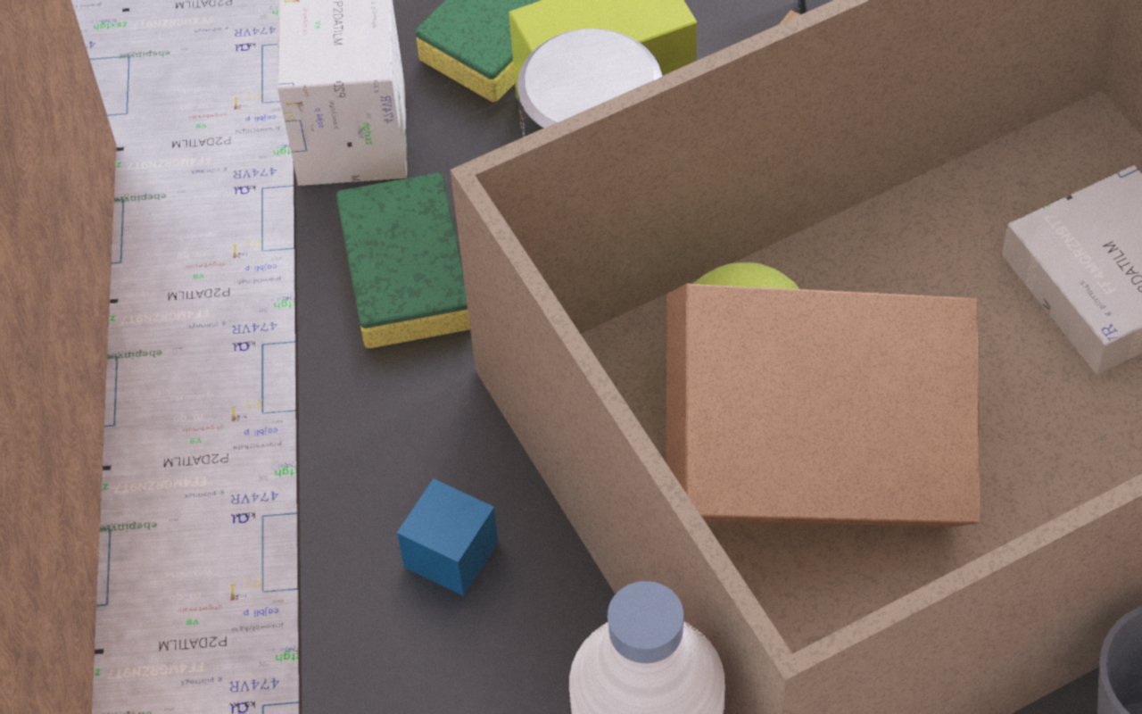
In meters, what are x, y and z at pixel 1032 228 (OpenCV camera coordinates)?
(0.242, -0.068, 1.236)

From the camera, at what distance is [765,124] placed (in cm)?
118.1

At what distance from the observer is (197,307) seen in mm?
2098

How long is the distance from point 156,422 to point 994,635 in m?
1.146

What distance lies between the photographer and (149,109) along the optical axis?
222.8 cm

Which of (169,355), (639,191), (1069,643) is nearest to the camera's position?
(1069,643)

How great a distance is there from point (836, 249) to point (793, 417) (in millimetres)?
175

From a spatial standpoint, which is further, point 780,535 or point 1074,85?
point 1074,85

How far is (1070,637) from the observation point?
107.7 cm

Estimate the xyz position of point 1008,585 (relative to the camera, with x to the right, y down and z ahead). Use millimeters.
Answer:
(184, 96, 988)

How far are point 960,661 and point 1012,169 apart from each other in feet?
1.190

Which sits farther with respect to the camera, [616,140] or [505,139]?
[505,139]

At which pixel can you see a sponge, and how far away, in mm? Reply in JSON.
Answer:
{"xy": [403, 260], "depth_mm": 1247}

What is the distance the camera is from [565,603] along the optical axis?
1.158 metres

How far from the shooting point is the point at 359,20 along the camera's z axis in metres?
1.264

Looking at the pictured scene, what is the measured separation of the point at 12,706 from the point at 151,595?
1.076ft

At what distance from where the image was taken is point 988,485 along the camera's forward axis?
1183 millimetres

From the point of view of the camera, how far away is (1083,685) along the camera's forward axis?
1.124m
